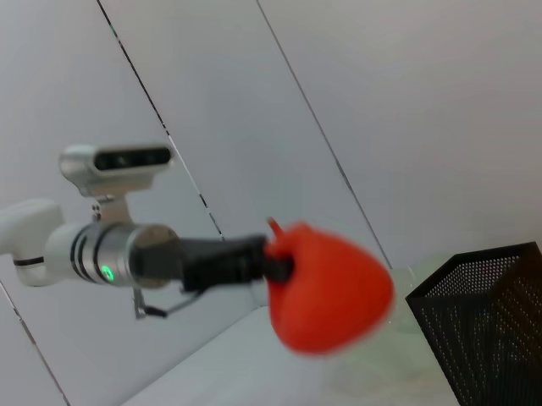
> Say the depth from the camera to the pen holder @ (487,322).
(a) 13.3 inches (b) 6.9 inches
(a)
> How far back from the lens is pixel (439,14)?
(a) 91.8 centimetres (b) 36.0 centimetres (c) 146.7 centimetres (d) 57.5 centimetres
(d)
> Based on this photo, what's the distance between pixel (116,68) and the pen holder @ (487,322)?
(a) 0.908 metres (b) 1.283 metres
(a)
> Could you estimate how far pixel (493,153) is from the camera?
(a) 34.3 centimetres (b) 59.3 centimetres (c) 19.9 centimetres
(b)
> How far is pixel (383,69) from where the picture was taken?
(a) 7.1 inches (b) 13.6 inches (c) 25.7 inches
(c)
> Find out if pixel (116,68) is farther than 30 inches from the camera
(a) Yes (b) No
(a)
